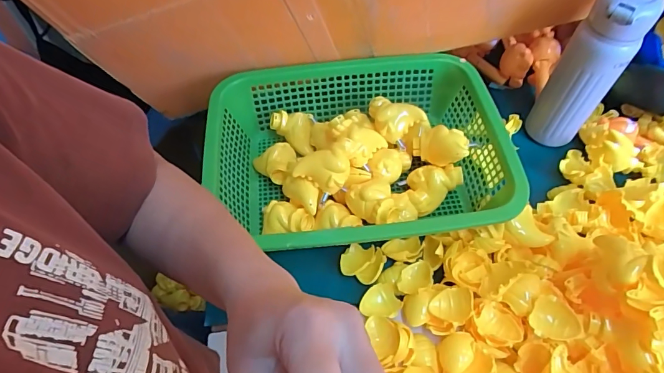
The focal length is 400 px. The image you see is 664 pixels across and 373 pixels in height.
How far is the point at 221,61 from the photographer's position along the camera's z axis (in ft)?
1.775

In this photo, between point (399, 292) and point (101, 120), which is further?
point (399, 292)

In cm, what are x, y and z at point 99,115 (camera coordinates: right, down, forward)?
(-16.1, -4.9, 28.3)

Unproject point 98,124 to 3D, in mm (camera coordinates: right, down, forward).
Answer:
(-157, -41, 274)

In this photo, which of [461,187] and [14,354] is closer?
[14,354]

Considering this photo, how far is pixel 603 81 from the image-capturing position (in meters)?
0.469

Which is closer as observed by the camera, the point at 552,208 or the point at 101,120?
the point at 101,120

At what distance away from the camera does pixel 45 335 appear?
0.192 m

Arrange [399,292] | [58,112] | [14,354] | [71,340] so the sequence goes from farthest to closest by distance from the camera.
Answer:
[399,292] > [58,112] > [71,340] > [14,354]

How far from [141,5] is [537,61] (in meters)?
0.542

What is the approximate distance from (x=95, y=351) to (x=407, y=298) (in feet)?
1.022

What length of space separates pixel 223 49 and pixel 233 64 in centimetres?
2.9

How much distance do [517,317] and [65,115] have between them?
1.376 feet

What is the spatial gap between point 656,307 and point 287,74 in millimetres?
463

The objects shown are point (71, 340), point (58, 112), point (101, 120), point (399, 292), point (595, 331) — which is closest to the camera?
point (71, 340)

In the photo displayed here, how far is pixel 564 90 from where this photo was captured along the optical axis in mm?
500

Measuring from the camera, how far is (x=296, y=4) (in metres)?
0.461

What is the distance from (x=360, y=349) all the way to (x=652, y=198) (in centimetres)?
44.6

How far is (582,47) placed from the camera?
456 millimetres

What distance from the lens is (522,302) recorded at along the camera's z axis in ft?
1.313

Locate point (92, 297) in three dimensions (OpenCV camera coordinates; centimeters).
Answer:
(-12.9, 6.0, 21.9)

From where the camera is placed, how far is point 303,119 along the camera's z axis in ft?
1.817

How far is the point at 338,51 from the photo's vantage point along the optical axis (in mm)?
538
